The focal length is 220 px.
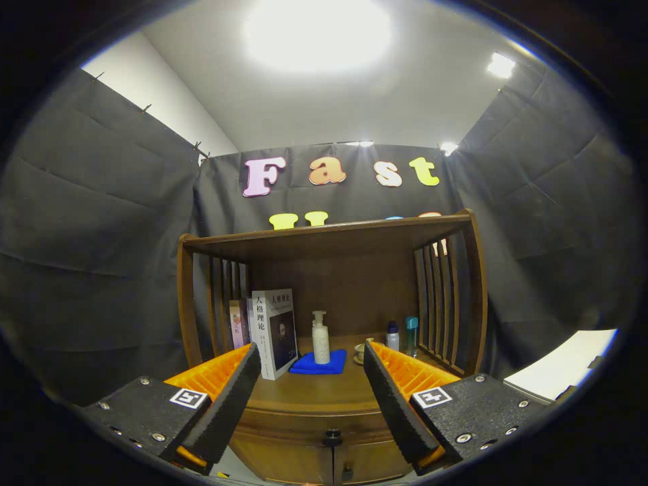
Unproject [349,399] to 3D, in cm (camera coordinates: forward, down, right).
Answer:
(33.0, 35.5, 5.7)

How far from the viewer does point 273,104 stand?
199.0 centimetres

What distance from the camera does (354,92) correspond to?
1824 millimetres

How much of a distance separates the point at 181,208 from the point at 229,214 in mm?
292

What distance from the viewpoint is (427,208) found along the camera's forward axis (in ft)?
4.046

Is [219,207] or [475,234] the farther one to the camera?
[219,207]

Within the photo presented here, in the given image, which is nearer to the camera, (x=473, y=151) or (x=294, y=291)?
(x=294, y=291)

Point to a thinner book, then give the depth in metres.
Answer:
(238, 322), 0.479 metres

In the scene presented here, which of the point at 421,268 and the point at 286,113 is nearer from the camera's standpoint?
the point at 421,268

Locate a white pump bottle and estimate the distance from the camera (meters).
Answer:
(320,337), 0.524 meters

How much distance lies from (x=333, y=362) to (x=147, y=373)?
79.4cm

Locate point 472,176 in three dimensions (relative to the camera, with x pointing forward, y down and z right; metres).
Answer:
(1.157, -0.511, 0.981)

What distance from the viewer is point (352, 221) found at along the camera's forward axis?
119.3 centimetres

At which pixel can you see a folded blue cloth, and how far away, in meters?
(312,368), 0.473 meters

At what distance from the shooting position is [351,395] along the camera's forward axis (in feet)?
1.133

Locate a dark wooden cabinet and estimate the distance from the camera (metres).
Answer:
(333, 271), 0.667 metres

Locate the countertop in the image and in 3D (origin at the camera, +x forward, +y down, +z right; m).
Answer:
(312,395), at (0.359, 0.366, -0.019)

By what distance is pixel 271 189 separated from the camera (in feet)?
4.136

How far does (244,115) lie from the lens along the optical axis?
6.910 feet

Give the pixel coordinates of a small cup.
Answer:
[360, 352]

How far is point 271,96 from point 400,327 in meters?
2.595

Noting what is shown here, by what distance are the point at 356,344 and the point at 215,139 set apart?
2680mm

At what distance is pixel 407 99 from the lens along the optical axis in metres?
1.824
